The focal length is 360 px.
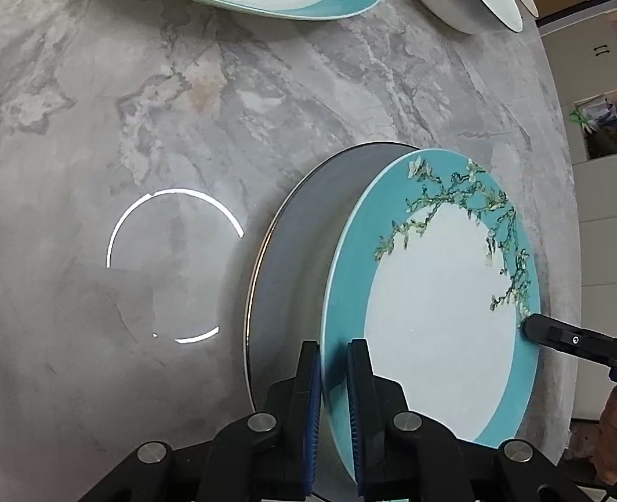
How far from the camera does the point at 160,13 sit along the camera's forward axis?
14.5cm

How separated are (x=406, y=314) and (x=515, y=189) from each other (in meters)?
0.25

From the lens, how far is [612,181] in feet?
6.64

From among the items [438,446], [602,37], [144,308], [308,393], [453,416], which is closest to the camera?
[438,446]

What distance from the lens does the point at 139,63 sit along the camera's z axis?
0.454 feet

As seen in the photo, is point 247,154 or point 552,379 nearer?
point 247,154

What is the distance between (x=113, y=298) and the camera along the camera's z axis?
124 mm

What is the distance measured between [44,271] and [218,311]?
2.98 inches

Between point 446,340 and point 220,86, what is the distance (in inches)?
6.55

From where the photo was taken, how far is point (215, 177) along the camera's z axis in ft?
0.50

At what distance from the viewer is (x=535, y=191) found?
1.135 ft

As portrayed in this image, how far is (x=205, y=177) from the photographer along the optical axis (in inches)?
5.96

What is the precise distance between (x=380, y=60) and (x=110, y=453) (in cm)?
27.8

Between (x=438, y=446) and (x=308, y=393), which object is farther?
(x=308, y=393)

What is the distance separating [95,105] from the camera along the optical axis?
0.13m

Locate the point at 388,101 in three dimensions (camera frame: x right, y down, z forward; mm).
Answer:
(52, -101, 223)

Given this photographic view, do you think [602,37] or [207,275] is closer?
[207,275]

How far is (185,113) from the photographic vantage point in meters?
0.15

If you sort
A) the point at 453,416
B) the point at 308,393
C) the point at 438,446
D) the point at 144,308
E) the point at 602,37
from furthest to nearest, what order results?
the point at 602,37
the point at 453,416
the point at 144,308
the point at 308,393
the point at 438,446

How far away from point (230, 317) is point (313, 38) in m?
0.17

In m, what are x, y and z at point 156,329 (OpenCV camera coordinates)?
(-0.061, 0.031, 0.132)

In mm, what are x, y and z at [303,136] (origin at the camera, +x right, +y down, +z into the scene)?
(-3, -60, 182)

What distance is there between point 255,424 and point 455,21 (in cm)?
34.8
